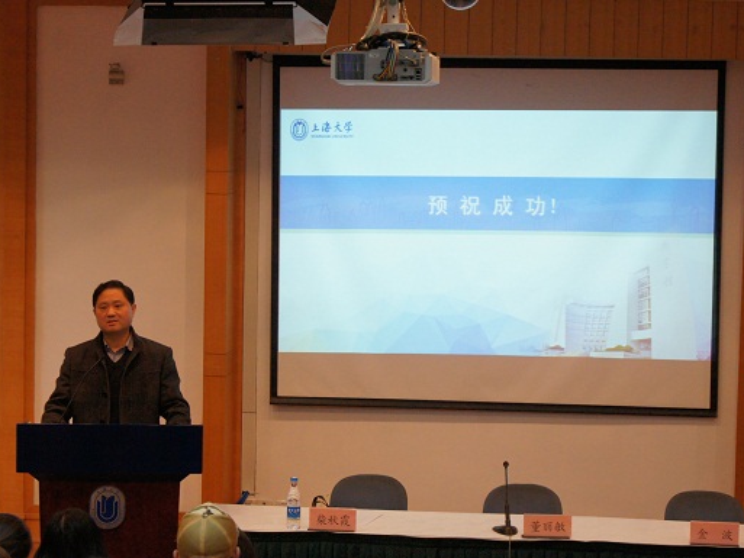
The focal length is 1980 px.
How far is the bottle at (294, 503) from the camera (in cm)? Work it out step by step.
Opposite edges: (293, 476), (293, 530)
Real span parallel to the image plane: about 22.9 cm
Span in pixels = 530 - 476 = 54 px
Depth = focal length * real span / span in pixels = 1980 * 22.9 / 54 = 839.7 cm
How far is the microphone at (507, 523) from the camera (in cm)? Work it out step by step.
Opposite edges: (502, 461), (511, 537)
Real span parallel to the image plane: about 32.3 cm
Span in pixels = sqrt((511 - 502)^2 + (537 - 461)^2) = 77 px
Depth = focal length * real span / span in pixels = 1980 * 32.3 / 77 = 830.6 cm
